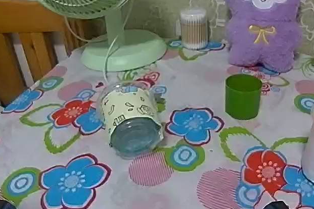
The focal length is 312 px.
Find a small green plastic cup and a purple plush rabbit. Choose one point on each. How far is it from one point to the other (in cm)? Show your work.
Small green plastic cup: pixel (243, 96), depth ≈ 39.1 cm
Purple plush rabbit: pixel (263, 11), depth ≈ 46.7 cm
Gap across the image ≈ 16.6 cm
Depth gap = 46.7 − 39.1 = 7.6 cm
Total distance = √(gap across the image² + depth gap²) = √(16.6² + 7.6²) = 18.3 cm
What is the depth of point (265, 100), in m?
0.444
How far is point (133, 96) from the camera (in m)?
0.369
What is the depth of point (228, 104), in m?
0.418
